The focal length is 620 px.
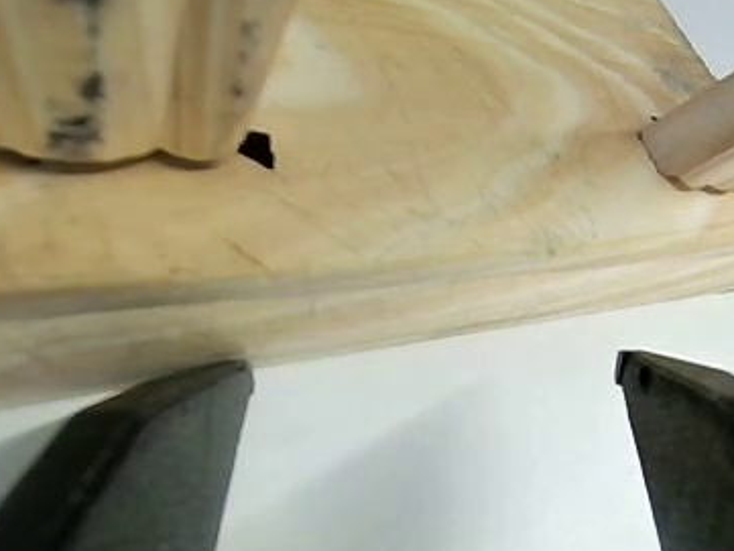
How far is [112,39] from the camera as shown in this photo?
71 mm

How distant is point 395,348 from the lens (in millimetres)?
127

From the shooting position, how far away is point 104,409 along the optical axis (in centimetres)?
7.1

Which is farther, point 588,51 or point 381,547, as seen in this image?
point 588,51

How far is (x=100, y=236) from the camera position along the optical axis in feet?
0.27

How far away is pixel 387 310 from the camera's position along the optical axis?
0.11 meters

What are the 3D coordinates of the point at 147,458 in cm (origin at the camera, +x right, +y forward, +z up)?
(-2.3, 6.9, -2.0)

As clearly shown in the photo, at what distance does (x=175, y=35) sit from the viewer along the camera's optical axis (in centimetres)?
7.5

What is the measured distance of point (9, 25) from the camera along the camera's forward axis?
6.9cm

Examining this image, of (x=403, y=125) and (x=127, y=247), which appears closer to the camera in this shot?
(x=127, y=247)

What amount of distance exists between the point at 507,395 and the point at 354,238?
5.7 cm

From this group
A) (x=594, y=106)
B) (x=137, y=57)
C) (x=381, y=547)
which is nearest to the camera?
(x=137, y=57)

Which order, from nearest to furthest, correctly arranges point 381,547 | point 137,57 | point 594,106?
point 137,57 < point 381,547 < point 594,106

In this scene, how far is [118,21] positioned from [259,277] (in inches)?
1.32

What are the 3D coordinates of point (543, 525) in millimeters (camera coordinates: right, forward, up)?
(35, 118, -50)

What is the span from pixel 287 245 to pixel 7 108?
0.04 metres

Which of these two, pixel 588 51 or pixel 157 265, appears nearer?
pixel 157 265

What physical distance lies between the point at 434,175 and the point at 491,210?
1.3cm

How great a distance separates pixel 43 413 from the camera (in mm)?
93

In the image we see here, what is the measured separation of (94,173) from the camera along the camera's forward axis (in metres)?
0.09

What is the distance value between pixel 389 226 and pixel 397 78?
0.04 metres

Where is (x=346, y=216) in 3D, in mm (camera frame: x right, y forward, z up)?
(-3, 99, 9)
